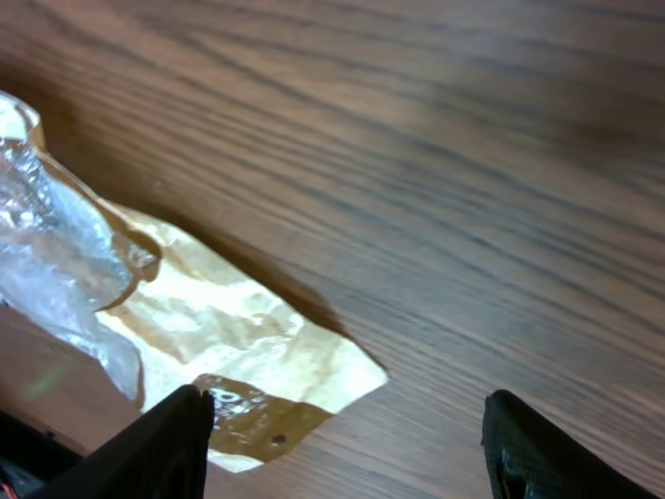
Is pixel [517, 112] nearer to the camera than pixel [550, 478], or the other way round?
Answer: pixel [550, 478]
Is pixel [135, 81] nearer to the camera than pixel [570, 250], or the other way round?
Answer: pixel [570, 250]
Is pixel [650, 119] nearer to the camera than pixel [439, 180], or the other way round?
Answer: pixel [650, 119]
